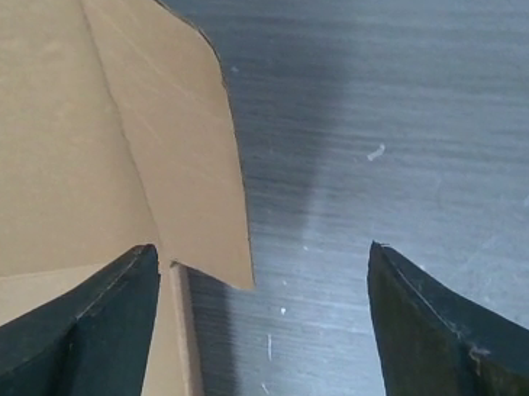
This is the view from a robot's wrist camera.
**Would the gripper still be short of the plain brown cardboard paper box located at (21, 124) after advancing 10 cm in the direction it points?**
no

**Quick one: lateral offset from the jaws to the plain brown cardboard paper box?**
9.4 cm to the left

